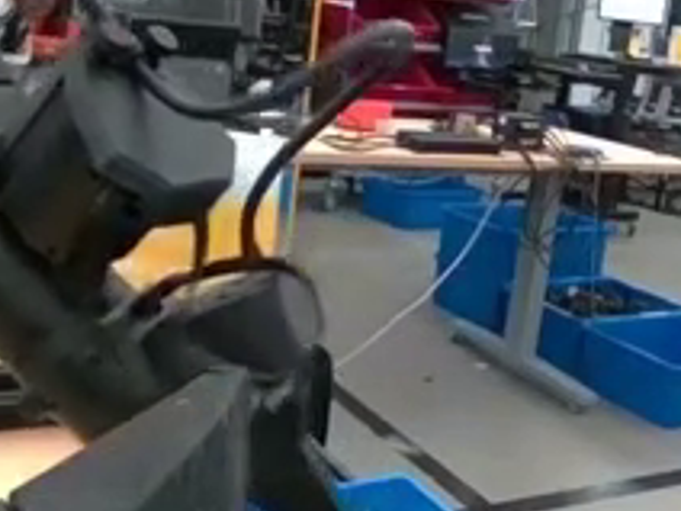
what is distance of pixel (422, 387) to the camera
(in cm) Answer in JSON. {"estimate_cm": 303.1}
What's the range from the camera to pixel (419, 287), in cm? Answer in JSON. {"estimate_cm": 386.3}
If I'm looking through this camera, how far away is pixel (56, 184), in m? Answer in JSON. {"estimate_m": 0.365}
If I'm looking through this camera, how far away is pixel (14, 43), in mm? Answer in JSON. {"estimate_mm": 2152}
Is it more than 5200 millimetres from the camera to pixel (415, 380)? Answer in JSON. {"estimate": false}
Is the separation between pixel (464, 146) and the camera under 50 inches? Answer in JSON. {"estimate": false}
